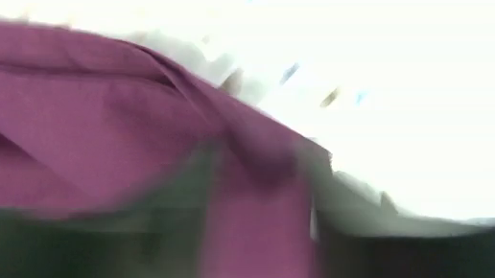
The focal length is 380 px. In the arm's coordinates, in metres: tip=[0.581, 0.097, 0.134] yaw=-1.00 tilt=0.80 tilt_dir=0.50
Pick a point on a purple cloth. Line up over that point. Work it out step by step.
Purple cloth: at (65, 119)
Going straight down, the gripper lands at: (245, 114)
Offset right in the picture ≈ -0.105 m
Offset up in the picture ≈ 0.002 m
Picture right, in the arm's axes = (cos(yaw), sin(yaw)) = (cos(-1.00), sin(-1.00)) = (0.540, -0.841)
Picture up, in the arm's axes = (-sin(yaw), cos(yaw)) = (0.841, 0.540)
Move = offset right · picture right + offset up · picture up = -0.105 · (0.540, -0.841) + 0.002 · (0.841, 0.540) = (-0.055, 0.089) m
Goal = tip + move = (0.581, 0.097) + (-0.055, 0.089) = (0.526, 0.186) m
Length of the move = √((-0.055)² + 0.089²) = 0.105 m
Already lined up (within 0.02 m)? 0.105 ≥ 0.02, so no
